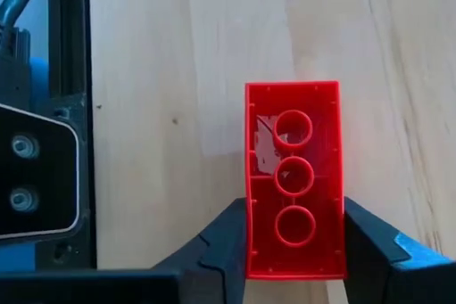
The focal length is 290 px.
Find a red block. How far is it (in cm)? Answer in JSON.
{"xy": [294, 181], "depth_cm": 9.4}
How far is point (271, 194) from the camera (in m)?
0.094
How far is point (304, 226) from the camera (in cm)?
9.1
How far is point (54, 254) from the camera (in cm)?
11.8
